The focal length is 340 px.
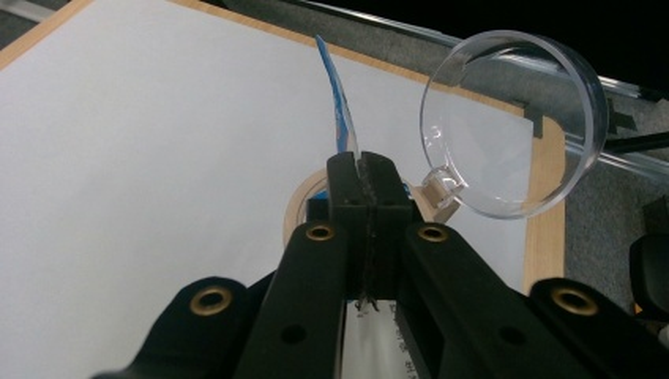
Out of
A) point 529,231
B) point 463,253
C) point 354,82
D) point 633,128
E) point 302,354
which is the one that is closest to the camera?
point 302,354

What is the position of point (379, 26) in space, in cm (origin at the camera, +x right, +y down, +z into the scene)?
(17.4, -63.4, 132.3)

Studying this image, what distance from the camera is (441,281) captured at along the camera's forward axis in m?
0.06

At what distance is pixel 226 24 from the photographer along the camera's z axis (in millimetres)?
388

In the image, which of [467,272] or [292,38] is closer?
[467,272]

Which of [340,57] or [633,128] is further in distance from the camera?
[633,128]

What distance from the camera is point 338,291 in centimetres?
6.1

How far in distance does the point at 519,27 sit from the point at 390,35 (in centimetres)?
44.4

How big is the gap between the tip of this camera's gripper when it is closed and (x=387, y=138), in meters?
0.23

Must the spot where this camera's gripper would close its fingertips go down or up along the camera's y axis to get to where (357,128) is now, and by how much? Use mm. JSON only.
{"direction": "up", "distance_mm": 54}

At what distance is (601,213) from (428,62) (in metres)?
0.75

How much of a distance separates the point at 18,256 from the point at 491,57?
0.33 metres

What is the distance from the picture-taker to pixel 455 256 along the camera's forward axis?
0.07m

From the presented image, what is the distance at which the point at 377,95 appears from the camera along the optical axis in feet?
1.15

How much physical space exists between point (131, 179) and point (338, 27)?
3.973 feet

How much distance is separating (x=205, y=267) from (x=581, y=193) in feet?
3.93

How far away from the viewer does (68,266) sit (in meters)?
0.24

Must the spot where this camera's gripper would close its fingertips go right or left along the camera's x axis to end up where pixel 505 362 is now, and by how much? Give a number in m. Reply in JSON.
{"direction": "right", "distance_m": 0.019}

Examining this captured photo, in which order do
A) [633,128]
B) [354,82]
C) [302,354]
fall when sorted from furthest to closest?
1. [633,128]
2. [354,82]
3. [302,354]

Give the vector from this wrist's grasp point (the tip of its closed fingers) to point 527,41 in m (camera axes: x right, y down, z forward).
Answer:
(0.065, -0.049, 0.015)

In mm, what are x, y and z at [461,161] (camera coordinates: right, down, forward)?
(64, -14, 173)

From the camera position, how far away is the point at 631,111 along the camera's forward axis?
4.006 feet

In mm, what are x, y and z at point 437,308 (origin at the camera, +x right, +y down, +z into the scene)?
(19, 22, 62)

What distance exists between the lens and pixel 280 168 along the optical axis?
11.79 inches

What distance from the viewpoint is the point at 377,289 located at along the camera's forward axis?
91 millimetres

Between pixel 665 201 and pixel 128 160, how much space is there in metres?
1.39
